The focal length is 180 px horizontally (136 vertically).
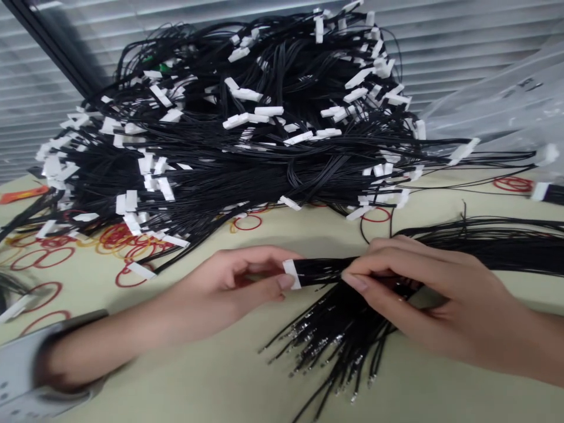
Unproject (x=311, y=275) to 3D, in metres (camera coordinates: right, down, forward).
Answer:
(0.024, 0.070, 0.154)

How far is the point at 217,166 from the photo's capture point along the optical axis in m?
0.229

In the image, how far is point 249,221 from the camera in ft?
0.816

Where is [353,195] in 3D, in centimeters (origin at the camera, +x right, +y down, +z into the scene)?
(8.9, -2.7, 23.9)

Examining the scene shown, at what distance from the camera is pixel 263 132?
0.215 meters

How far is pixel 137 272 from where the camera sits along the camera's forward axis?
184 millimetres

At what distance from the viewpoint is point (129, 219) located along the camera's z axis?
190 mm

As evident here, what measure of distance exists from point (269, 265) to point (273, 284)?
0.035 m

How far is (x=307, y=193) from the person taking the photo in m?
0.236

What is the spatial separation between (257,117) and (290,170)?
85mm

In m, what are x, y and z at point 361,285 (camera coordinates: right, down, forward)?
(0.050, 0.063, 0.122)

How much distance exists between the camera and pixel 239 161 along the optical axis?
0.780 feet

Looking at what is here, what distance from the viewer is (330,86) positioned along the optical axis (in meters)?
0.233

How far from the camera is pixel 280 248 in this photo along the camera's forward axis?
152 millimetres

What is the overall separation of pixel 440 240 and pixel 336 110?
0.745 ft
